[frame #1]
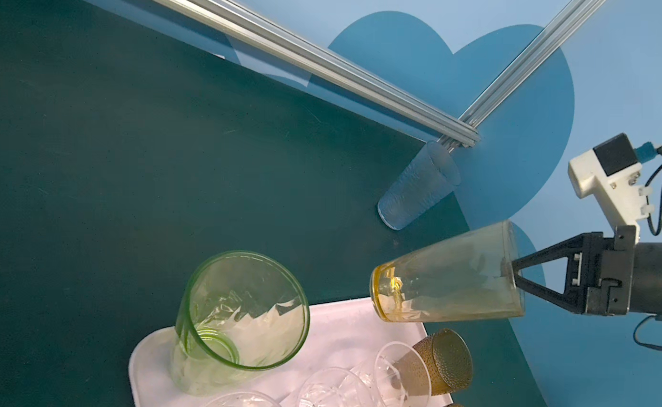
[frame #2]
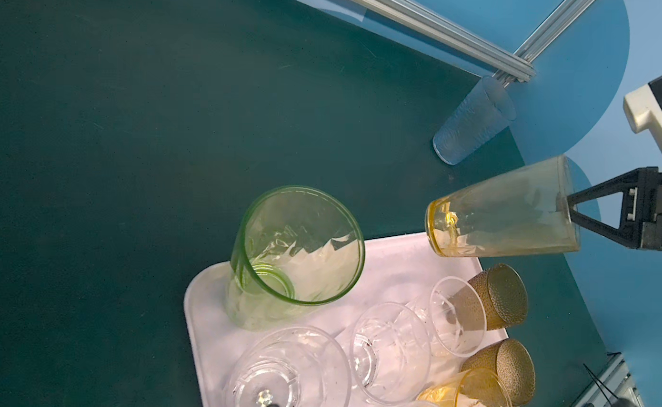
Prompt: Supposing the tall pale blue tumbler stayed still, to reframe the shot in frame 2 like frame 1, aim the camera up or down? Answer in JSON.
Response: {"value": "up"}

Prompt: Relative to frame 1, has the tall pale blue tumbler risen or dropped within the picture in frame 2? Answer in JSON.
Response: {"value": "risen"}

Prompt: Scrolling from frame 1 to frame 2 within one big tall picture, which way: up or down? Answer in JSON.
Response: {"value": "down"}

